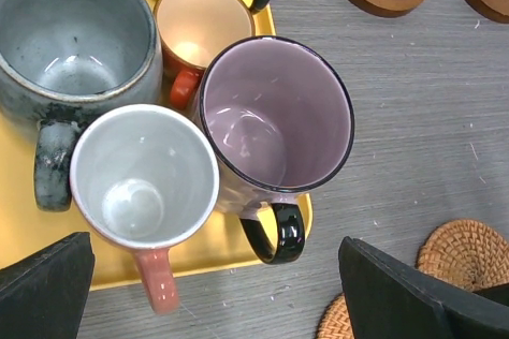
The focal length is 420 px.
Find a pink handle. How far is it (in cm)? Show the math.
Location: (153, 261)
Endpoints: (143, 284), (173, 277)
Size in pixels = sqrt((173 - 143)**2 + (284 - 277)**2) = 31 px
Physical size ~ 1.5 cm
Depth = focal length * physical size / size in pixels = 420 * 1.5 / 31 = 20.3 cm
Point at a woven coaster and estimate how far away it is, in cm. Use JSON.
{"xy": [465, 253], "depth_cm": 33.7}
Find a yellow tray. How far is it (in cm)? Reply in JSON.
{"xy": [4, 229], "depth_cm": 25.1}
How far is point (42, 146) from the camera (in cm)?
19.5
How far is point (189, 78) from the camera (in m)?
0.251
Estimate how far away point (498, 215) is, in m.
0.363
